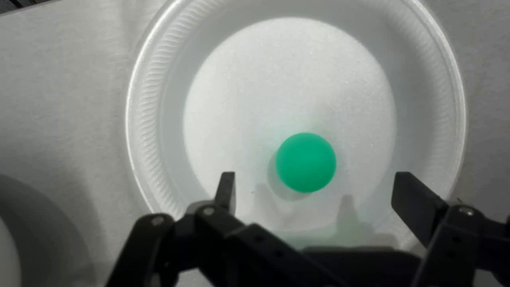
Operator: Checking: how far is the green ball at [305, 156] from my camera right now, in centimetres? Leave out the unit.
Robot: 18.1
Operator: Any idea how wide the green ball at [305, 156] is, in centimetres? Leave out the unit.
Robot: 3.7
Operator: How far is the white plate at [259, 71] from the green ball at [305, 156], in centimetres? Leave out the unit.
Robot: 7.2
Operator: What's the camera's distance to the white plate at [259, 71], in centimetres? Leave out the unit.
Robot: 21.0
